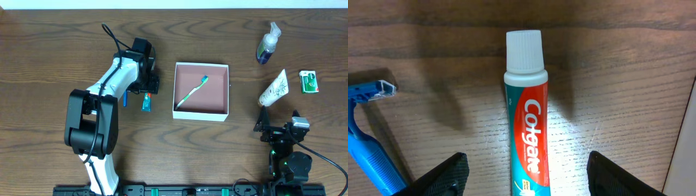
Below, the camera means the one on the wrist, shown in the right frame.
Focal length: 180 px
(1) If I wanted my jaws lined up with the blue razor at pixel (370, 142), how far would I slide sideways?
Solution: left by 3.2 in
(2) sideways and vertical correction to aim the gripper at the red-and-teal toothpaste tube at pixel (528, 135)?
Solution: right by 0.1 in; up by 0.6 in
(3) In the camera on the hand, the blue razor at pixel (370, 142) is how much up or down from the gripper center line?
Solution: up by 0.4 in
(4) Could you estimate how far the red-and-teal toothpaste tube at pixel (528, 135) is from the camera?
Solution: approx. 3.6 in
